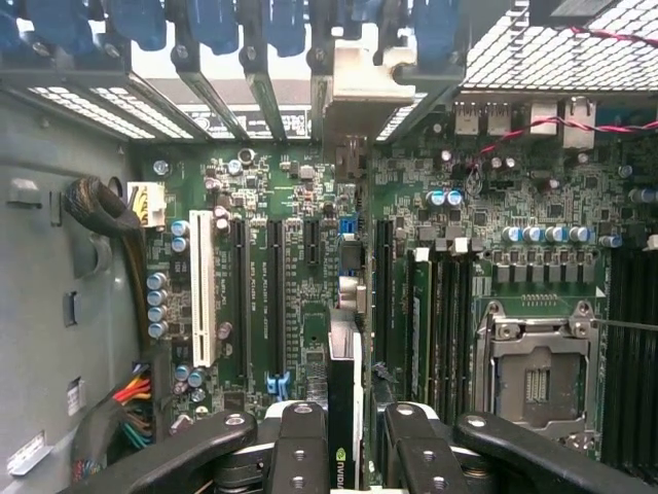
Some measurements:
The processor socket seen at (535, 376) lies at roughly 243 millimeters from the camera.
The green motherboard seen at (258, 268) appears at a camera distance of 233 millimeters.
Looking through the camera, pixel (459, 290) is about 233 millimeters away.
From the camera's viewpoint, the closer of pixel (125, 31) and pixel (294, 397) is pixel (125, 31).
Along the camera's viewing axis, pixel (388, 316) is 234 millimeters out.
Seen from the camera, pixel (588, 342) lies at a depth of 242 millimeters.
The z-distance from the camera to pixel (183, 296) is 232 millimeters.
